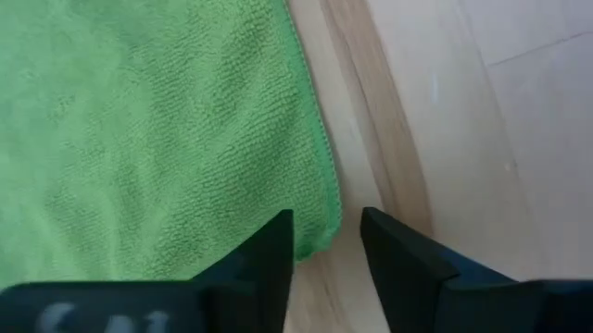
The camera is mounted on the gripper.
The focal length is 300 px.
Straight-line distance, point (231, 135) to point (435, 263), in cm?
around 7.8cm
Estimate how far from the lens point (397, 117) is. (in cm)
around 10.3cm
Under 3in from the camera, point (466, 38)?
no
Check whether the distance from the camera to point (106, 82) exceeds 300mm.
no
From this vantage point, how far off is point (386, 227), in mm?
around 87mm
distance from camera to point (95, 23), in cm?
around 13.1cm
